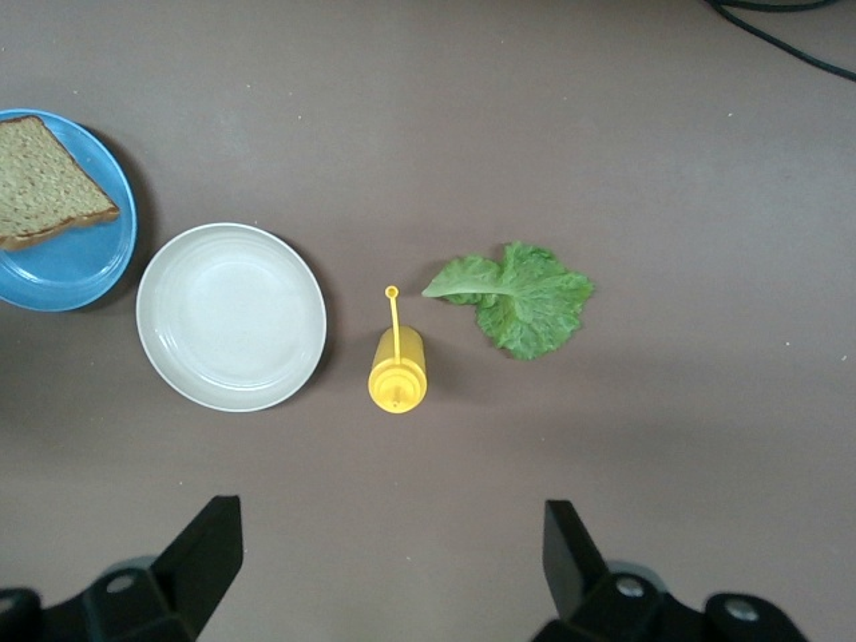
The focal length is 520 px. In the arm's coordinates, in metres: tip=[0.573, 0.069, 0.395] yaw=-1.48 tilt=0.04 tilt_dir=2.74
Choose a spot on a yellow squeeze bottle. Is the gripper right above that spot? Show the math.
Yellow squeeze bottle: at (396, 369)
Spot straight below the gripper: (425, 322)
Error right in the picture ~ -0.020 m
Error up in the picture ~ -0.015 m
Picture right, in the arm's axes = (cos(yaw), sin(yaw)) = (cos(-1.48), sin(-1.48)) = (0.091, -0.996)
Picture up, in the arm's axes = (-sin(yaw), cos(yaw)) = (0.996, 0.091)
Move = error right * picture right + error up * picture up = -0.020 * (0.091, -0.996) + (-0.015) * (0.996, 0.091) = (-0.017, 0.019) m
New position = tip + move = (0.573, 0.069) + (-0.017, 0.019) = (0.556, 0.088) m
Length of the move = sqrt((-0.017)**2 + 0.019**2) = 0.025 m
Lined up (within 0.02 m)? 0.025 >= 0.02, so no
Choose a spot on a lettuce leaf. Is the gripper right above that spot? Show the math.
Lettuce leaf: at (520, 297)
Spot straight below the gripper: (425, 322)
Error right in the picture ~ 0.099 m
Error up in the picture ~ 0.028 m
Picture right, in the arm's axes = (cos(yaw), sin(yaw)) = (cos(-1.48), sin(-1.48)) = (0.091, -0.996)
Picture up, in the arm's axes = (-sin(yaw), cos(yaw)) = (0.996, 0.091)
Move = error right * picture right + error up * picture up = 0.099 * (0.091, -0.996) + 0.028 * (0.996, 0.091) = (0.037, -0.096) m
New position = tip + move = (0.573, 0.069) + (0.037, -0.096) = (0.610, -0.027) m
Length of the move = sqrt(0.037**2 + (-0.096)**2) = 0.103 m
Lined up (within 0.02 m)? 0.103 >= 0.02, so no
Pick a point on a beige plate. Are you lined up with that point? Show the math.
Beige plate: at (230, 316)
Spot straight below the gripper: (425, 322)
Error right in the picture ~ -0.207 m
Error up in the picture ~ 0.011 m
Picture right, in the arm's axes = (cos(yaw), sin(yaw)) = (cos(-1.48), sin(-1.48)) = (0.091, -0.996)
Picture up, in the arm's axes = (-sin(yaw), cos(yaw)) = (0.996, 0.091)
Move = error right * picture right + error up * picture up = -0.207 * (0.091, -0.996) + 0.011 * (0.996, 0.091) = (-0.008, 0.207) m
New position = tip + move = (0.573, 0.069) + (-0.008, 0.207) = (0.565, 0.276) m
Length of the move = sqrt((-0.008)**2 + 0.207**2) = 0.207 m
Lined up (within 0.02 m)? 0.207 >= 0.02, so no
